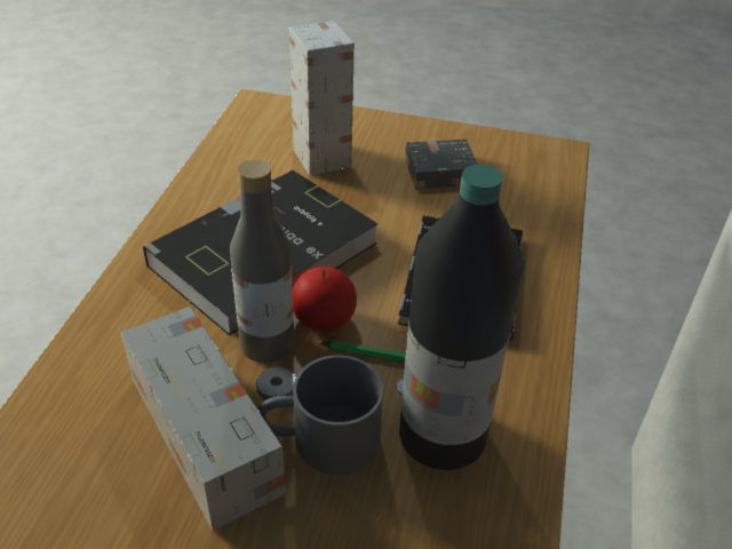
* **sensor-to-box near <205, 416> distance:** 72 cm
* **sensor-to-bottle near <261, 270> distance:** 78 cm
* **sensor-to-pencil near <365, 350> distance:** 87 cm
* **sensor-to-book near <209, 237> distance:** 97 cm
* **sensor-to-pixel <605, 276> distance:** 206 cm
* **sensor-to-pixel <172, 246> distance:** 95 cm
